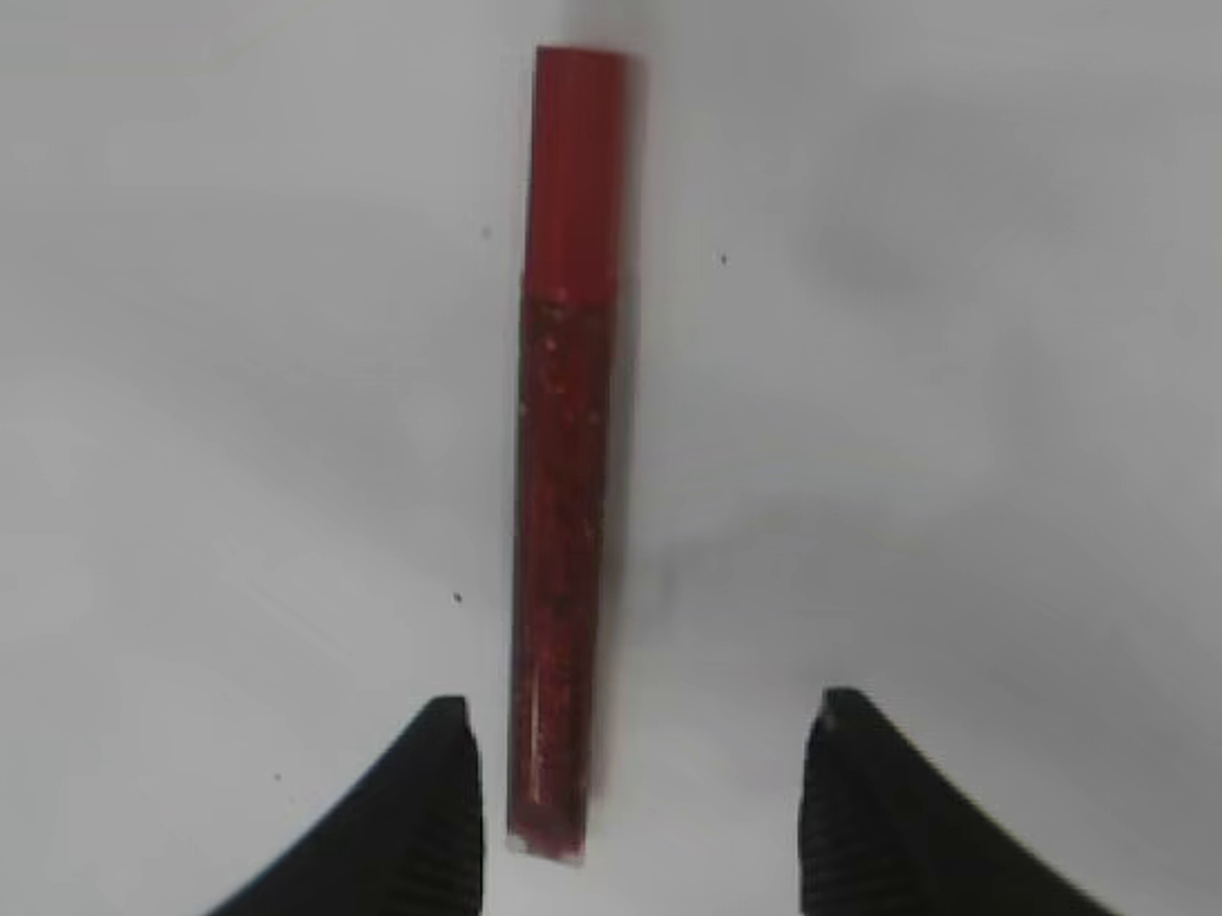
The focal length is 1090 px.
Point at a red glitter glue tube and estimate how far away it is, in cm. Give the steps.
Location: (557, 447)
Edges: (541, 857), (587, 48)
Apparent span = √((587 - 541)² + (857 - 48)²) = 810 px
Real span ≈ 12.9 cm
Distance from the camera = focal length × real span / apparent span = 1090 × 12.9 / 810 = 17.4 cm
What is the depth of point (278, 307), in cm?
17.5
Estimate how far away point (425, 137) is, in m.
0.163
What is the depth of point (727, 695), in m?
0.190
